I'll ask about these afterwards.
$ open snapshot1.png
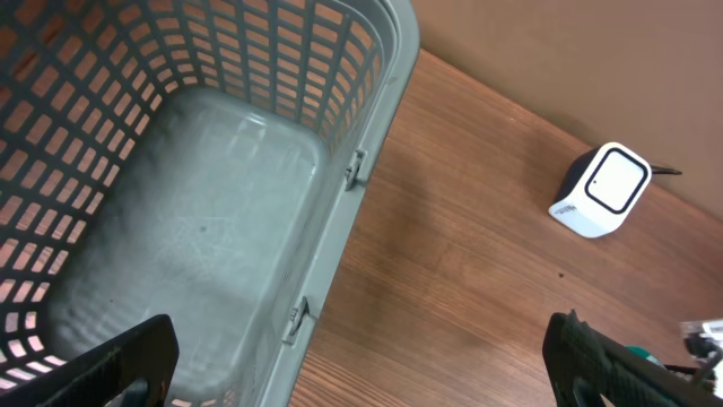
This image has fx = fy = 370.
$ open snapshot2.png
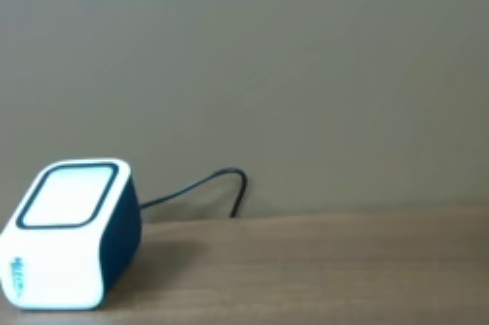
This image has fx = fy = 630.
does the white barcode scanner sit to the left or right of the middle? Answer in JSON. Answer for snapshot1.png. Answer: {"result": "right"}
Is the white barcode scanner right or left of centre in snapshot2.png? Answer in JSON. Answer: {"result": "left"}
